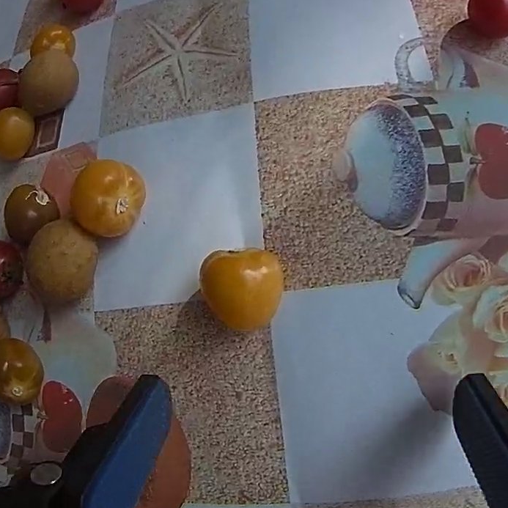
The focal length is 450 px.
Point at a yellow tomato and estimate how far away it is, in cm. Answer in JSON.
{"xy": [242, 284], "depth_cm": 11.8}
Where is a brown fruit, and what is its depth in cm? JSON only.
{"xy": [63, 255], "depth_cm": 12.5}
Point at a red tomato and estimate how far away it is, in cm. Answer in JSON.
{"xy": [495, 13], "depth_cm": 12.9}
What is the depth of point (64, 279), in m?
0.126
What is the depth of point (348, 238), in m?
0.136
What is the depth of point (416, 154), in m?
0.138
